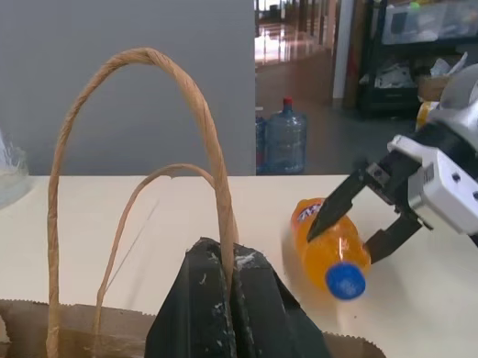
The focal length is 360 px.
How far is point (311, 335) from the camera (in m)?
0.063
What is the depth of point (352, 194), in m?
0.301
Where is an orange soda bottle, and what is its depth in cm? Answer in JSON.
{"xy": [334, 259], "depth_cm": 30.4}
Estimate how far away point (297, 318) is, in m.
0.065
